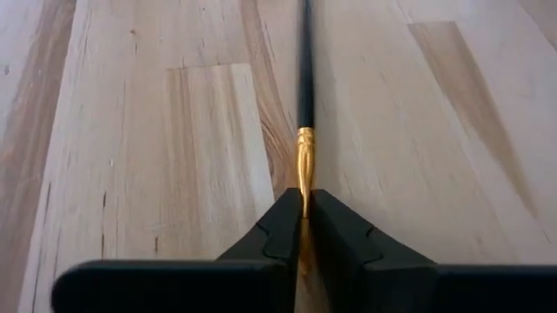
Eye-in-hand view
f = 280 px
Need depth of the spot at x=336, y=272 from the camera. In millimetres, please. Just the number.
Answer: 73
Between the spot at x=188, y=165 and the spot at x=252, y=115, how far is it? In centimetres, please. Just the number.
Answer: 2.8
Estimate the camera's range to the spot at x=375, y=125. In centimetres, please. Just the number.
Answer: 10.4
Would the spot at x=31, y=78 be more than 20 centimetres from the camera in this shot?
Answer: Nope
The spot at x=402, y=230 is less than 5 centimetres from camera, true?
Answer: Nope
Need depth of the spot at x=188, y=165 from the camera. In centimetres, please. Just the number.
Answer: 9.2
